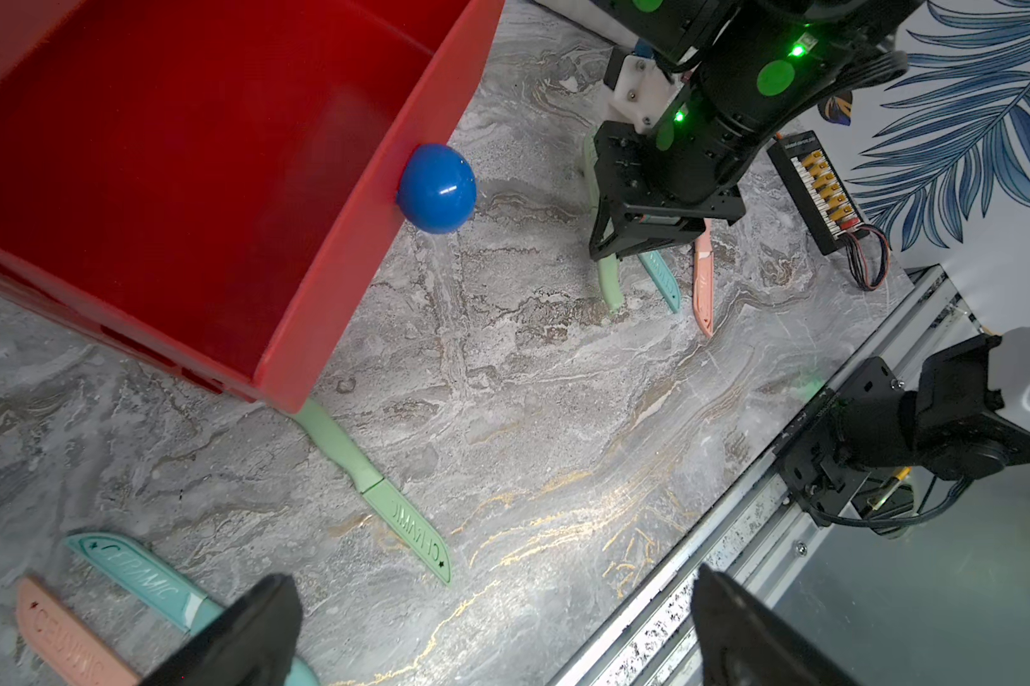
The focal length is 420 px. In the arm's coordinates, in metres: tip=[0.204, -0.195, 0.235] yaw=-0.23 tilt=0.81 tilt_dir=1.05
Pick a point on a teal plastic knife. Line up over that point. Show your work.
Teal plastic knife: pixel (110, 551)
Spot straight below the gripper: (408, 529)
Gap right in the picture ≈ -0.172 m
Gap up in the picture ≈ -0.008 m
Picture right, in the arm's axes = (cos(yaw), sin(yaw)) = (cos(-0.23), sin(-0.23)) = (0.974, -0.228)
Picture up, in the arm's axes = (-sin(yaw), cos(yaw)) = (0.228, 0.974)
Move = gap right · picture right + gap up · picture up = -0.172 · (0.974, -0.228) + (-0.008) · (0.228, 0.974) = (-0.169, 0.031) m
New position = tip + move = (0.204, -0.195) + (-0.169, 0.031) = (0.035, -0.164) m
Length of the move = √((-0.169)² + 0.031²) = 0.172 m
Lined up before the move (within 0.02 m)? 0.172 ≥ 0.02, so no
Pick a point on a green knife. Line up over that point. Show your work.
Green knife: pixel (337, 446)
Spot straight below the gripper: (408, 529)
Gap right in the picture ≈ -0.051 m
Gap up in the picture ≈ 0.053 m
Picture right, in the arm's axes = (cos(yaw), sin(yaw)) = (cos(-0.23), sin(-0.23)) = (0.974, -0.228)
Picture up, in the arm's axes = (-sin(yaw), cos(yaw)) = (0.228, 0.974)
Move = gap right · picture right + gap up · picture up = -0.051 · (0.974, -0.228) + 0.053 · (0.228, 0.974) = (-0.038, 0.063) m
New position = tip + move = (0.204, -0.195) + (-0.038, 0.063) = (0.166, -0.132) m
Length of the move = √((-0.038)² + 0.063²) = 0.074 m
Lined up before the move (within 0.02 m)? 0.074 ≥ 0.02, so no
